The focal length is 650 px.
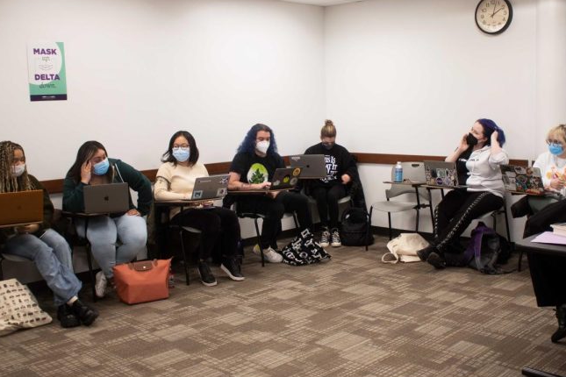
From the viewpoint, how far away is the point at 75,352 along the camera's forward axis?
14.5 ft

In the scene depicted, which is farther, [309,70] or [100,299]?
[309,70]

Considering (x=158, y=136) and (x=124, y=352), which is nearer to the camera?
(x=124, y=352)

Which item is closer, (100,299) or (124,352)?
(124,352)

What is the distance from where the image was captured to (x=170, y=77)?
6781 millimetres

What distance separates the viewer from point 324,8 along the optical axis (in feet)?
27.3

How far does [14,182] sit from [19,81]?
39.9 inches

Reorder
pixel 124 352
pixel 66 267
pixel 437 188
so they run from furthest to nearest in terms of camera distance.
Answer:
1. pixel 437 188
2. pixel 66 267
3. pixel 124 352

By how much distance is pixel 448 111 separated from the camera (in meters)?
7.30

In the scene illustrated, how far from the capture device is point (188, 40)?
6907 millimetres

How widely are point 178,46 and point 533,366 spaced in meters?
4.68

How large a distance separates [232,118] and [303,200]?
1264 millimetres

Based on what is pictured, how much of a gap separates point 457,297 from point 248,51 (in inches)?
147

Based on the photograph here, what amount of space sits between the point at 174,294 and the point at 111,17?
2.70 metres

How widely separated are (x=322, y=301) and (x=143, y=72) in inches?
116

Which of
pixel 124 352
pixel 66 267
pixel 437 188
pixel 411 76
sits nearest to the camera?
pixel 124 352

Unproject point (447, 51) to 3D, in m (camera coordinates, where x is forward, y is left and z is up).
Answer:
(7.26, -1.84, 1.54)

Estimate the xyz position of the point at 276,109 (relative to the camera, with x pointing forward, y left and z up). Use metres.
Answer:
(7.82, 0.07, 0.95)

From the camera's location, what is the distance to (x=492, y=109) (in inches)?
274

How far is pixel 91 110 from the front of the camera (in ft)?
20.4

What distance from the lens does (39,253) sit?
510 centimetres

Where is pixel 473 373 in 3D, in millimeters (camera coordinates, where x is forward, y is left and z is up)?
(3823, -1125, -1091)

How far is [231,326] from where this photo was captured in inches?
190
